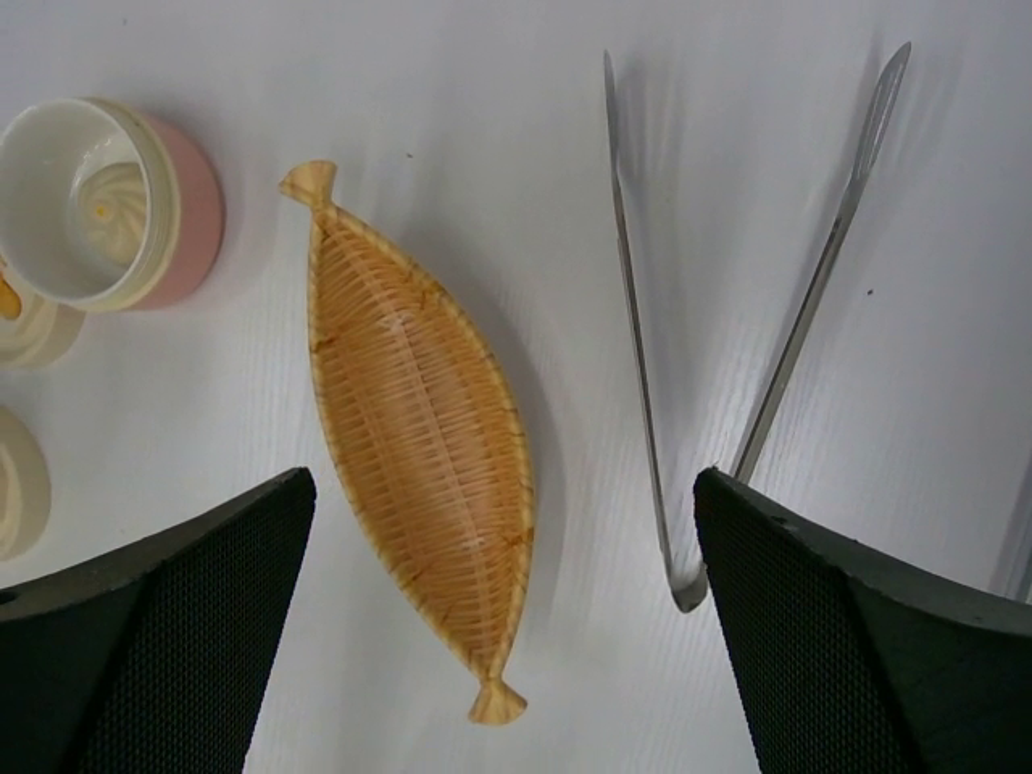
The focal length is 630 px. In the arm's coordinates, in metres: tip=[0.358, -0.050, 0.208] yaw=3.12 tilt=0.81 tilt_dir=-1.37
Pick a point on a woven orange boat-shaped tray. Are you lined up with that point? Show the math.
Woven orange boat-shaped tray: pixel (416, 411)
Going straight down, the gripper lands at: (586, 400)
Gap right in the image ≈ -0.094 m
Gap up in the image ≈ -0.009 m
Image right, in the arm's axes = (cos(yaw), sin(yaw)) = (cos(3.12), sin(3.12)) = (-1.000, 0.022)
Image up, in the arm's axes = (-sin(yaw), cos(yaw)) = (-0.022, -1.000)
Move = gap right × image right + gap up × image up = -0.094 × (-1.000, 0.022) + (-0.009) × (-0.022, -1.000) = (0.094, 0.007) m
New position = tip + move = (0.358, -0.050) + (0.094, 0.007) = (0.452, -0.043) m
Length of the move = √(0.094² + 0.007²) = 0.094 m
Lined up (within 0.02 m)? 0.094 ≥ 0.02, so no
